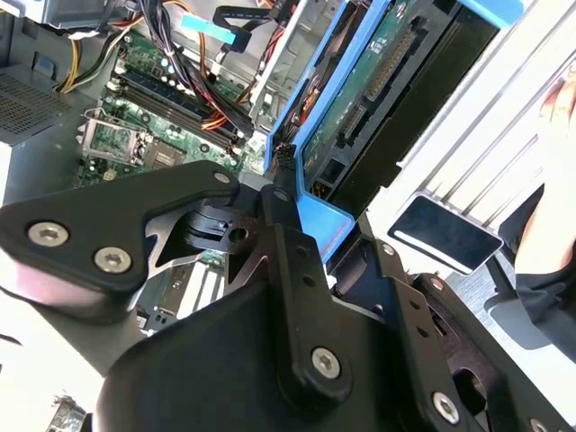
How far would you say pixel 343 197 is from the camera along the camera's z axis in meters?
0.132

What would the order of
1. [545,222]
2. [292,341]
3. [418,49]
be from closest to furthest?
[292,341]
[418,49]
[545,222]

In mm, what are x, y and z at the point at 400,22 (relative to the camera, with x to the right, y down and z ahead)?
(34, -57, 105)

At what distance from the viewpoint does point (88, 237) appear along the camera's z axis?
6.8 cm

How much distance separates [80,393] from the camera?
2.43 inches

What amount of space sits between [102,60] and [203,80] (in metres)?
0.132

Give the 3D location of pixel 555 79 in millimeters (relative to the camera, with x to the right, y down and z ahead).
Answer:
(310, -155, 406)

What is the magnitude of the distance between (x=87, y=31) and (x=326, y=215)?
0.966 feet

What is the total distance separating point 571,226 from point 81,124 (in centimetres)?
65.0

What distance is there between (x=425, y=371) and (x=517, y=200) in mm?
509

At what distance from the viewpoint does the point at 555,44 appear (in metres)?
0.389

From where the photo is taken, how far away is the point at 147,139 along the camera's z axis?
0.429m

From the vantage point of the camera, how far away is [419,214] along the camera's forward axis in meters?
0.488

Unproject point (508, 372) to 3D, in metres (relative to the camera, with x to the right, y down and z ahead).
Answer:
(0.055, 0.039, 0.087)

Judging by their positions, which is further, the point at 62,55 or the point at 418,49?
the point at 62,55

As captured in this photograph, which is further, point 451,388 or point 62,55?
point 62,55

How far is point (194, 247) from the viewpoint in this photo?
108mm

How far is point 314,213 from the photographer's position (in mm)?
129

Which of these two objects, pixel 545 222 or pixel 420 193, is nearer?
pixel 420 193

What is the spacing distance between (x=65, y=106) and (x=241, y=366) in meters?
0.412

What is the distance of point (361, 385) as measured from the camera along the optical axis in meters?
0.069

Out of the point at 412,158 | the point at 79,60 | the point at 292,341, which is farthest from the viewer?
the point at 412,158
